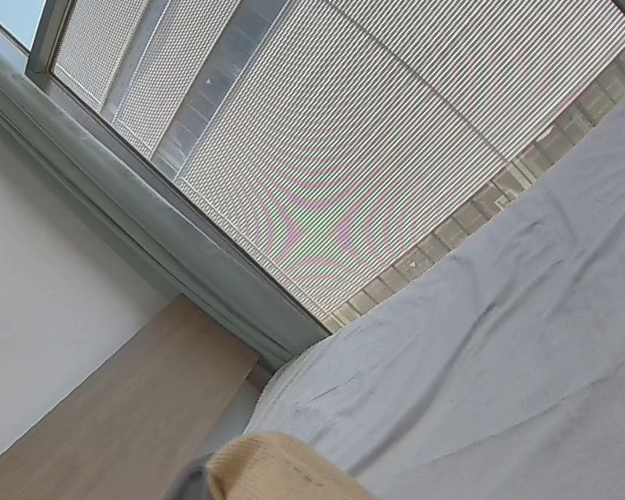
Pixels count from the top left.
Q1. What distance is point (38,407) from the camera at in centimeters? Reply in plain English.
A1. Approximately 94 centimetres.

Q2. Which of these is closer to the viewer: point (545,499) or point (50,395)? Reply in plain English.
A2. Going with point (545,499).

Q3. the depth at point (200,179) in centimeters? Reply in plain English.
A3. Close to 146 centimetres.

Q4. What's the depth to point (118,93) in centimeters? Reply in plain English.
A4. Somewhere near 143 centimetres.

